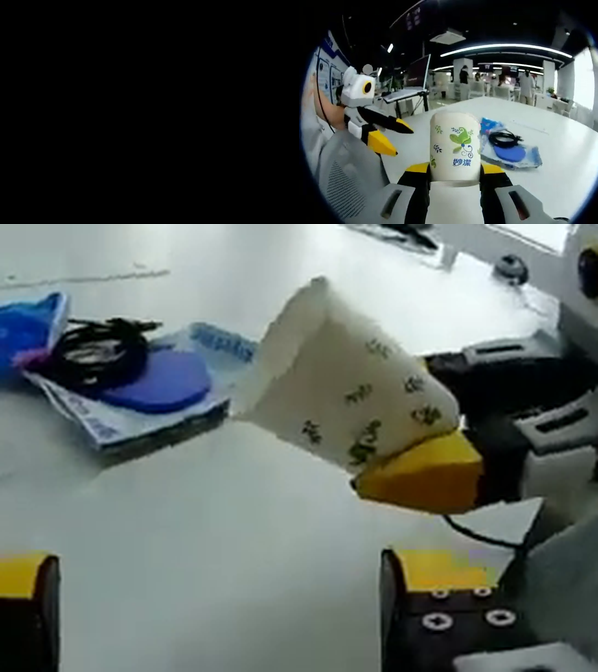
In the depth comparison of the blue disc at [162, 380] and the surface at [395, 611], the closer one is the surface at [395, 611].
The real-world distance between the booklet at [141, 423] and the surface at [270, 515] is approximately 116 millimetres.
From where the picture was taken, the booklet at [141, 423] is about 325 millimetres away.
The estimated depth of the roll at [342, 384] from the camera is 156 millimetres.
